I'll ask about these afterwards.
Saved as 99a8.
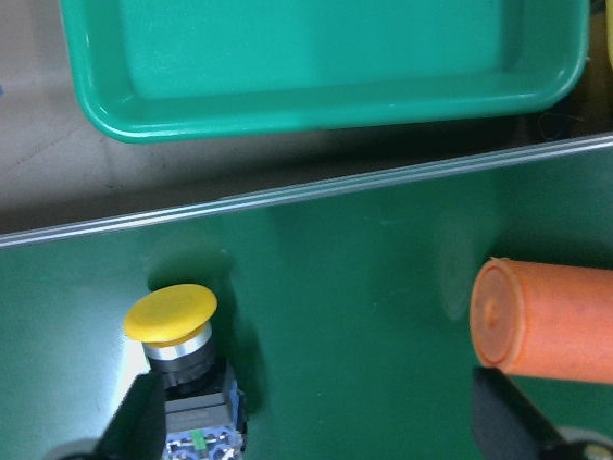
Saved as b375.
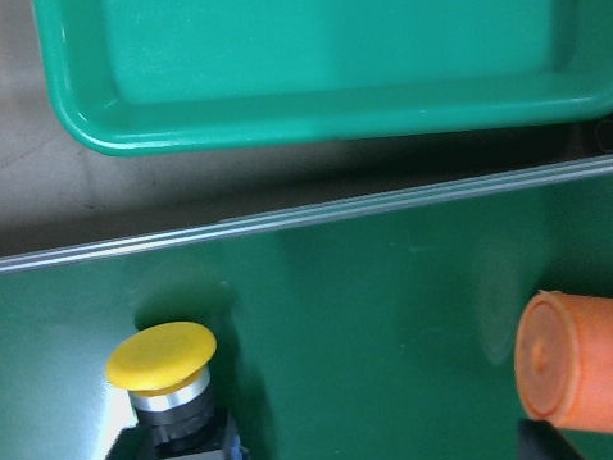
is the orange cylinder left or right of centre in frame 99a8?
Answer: right
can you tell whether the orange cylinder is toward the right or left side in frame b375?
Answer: right
